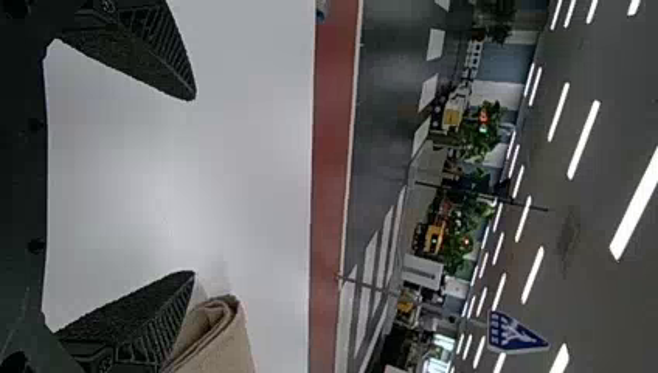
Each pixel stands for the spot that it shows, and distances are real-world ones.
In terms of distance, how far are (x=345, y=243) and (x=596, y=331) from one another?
2951mm

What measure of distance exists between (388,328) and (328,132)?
7079mm

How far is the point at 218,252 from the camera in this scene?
0.37 m

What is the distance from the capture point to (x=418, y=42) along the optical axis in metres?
5.03

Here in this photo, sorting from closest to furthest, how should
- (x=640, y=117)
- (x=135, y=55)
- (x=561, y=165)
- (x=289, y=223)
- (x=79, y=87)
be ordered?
(x=135, y=55), (x=79, y=87), (x=289, y=223), (x=640, y=117), (x=561, y=165)

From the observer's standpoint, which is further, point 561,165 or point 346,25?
point 561,165

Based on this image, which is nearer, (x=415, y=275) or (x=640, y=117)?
(x=640, y=117)

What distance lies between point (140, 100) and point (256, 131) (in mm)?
150

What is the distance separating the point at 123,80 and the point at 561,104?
8569 mm

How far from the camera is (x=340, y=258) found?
12.140ft

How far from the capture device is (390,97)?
4.17 meters

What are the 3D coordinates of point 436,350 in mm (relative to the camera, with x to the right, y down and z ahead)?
(3333, 5123, 10354)

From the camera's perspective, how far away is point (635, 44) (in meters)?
4.39

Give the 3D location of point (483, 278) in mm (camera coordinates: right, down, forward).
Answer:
(4861, 2958, 10551)

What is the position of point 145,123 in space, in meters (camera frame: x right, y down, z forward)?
(-0.139, -0.046, 0.252)

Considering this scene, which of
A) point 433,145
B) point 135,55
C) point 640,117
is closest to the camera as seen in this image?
point 135,55

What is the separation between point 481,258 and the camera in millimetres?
10882

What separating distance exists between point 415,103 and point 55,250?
19.397ft

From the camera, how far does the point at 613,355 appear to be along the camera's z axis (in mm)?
3289

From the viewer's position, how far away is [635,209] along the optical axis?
3.35 meters

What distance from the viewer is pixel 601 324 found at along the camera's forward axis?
362.1cm

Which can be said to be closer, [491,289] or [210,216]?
[210,216]

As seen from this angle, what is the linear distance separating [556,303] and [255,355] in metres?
5.82
